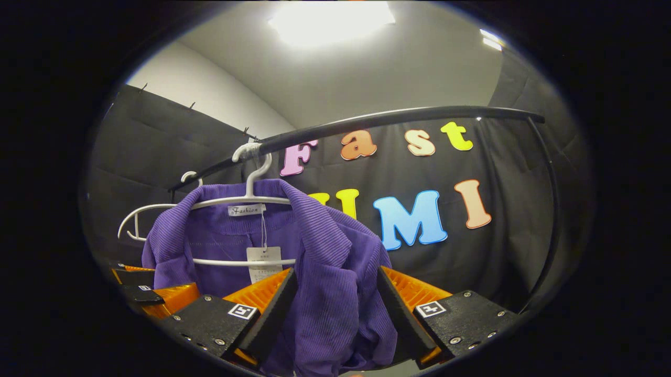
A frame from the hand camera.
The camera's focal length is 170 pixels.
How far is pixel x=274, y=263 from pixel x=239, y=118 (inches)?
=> Somewhere around 91.1 inches.
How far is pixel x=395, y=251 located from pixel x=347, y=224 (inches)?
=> About 23.7 inches, straight-line.
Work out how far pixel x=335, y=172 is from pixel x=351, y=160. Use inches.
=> They're about 4.9 inches apart.
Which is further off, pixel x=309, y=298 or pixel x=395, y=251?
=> That would be pixel x=395, y=251.
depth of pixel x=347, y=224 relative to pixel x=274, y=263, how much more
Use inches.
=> Roughly 1.5 inches farther from the camera.
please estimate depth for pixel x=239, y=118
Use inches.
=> Roughly 68.9 inches from the viewpoint.
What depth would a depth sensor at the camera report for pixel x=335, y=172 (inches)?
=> 37.8 inches from the camera.
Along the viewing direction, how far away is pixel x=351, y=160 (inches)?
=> It's 37.8 inches away.
